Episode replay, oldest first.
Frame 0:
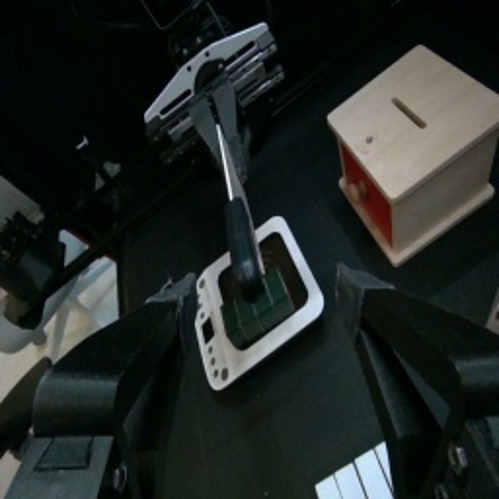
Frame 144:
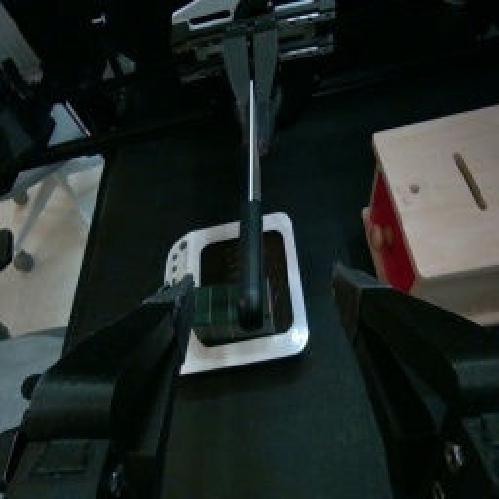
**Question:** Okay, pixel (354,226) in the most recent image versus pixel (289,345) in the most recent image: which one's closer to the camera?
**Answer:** pixel (289,345) in the most recent image

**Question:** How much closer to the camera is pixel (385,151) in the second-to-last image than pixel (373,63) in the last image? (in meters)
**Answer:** 0.223 m

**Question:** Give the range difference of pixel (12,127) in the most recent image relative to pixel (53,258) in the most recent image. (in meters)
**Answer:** about -0.902 m

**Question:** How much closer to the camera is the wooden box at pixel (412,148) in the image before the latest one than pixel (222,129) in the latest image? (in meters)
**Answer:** 0.230 m

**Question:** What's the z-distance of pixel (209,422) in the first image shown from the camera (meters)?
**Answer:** about 0.421 m

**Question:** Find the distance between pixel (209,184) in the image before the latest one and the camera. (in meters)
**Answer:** about 0.655 m

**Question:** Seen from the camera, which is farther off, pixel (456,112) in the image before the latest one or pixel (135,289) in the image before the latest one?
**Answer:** pixel (135,289) in the image before the latest one

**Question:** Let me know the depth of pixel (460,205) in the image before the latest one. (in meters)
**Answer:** about 0.403 m

